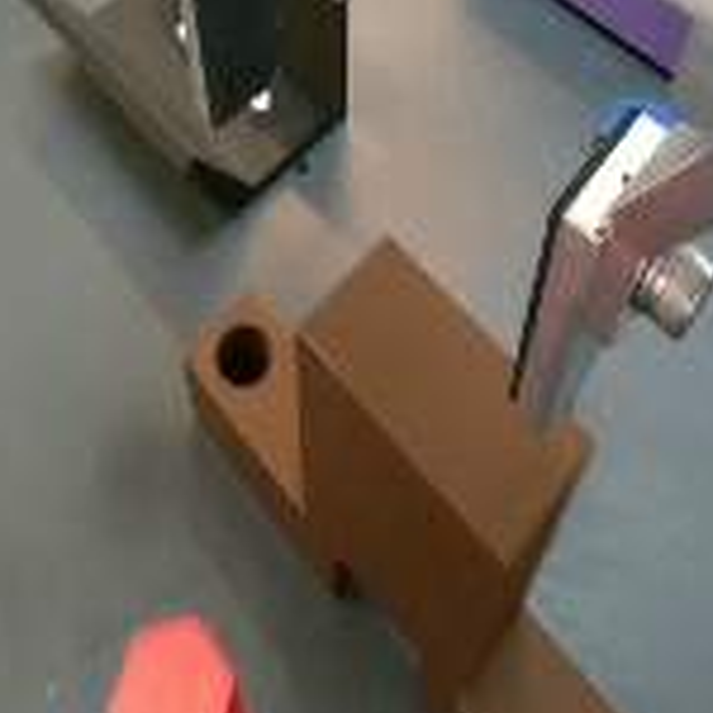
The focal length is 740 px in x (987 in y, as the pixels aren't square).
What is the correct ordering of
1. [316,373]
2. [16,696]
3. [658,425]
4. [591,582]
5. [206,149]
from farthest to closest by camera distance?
[206,149], [658,425], [591,582], [16,696], [316,373]

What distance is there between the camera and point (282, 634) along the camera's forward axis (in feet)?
0.782

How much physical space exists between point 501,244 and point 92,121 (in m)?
0.187

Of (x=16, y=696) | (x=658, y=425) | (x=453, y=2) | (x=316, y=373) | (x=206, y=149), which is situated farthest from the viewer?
(x=453, y=2)

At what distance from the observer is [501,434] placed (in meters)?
0.156

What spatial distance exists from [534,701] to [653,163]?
0.445 ft

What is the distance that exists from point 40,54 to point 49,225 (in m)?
0.085

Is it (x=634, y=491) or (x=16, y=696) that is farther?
(x=634, y=491)

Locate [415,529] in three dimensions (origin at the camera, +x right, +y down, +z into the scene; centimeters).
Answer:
(1.3, 2.9, 16.7)

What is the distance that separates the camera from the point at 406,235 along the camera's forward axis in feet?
1.020

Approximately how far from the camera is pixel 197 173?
32.0cm

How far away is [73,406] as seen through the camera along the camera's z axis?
272mm

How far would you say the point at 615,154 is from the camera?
106mm

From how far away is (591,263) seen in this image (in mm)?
107

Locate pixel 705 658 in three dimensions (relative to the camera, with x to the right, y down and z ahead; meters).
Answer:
(0.112, 0.073, 0.238)

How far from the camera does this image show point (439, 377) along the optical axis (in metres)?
0.161

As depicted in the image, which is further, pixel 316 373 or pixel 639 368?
pixel 639 368

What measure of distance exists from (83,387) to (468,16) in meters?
0.230

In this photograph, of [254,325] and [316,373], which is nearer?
[316,373]

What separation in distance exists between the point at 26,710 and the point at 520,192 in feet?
0.789

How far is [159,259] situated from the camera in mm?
302

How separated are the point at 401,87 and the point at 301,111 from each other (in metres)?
0.050

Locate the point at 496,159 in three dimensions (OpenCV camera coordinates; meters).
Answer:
(0.062, -0.065, 0.330)
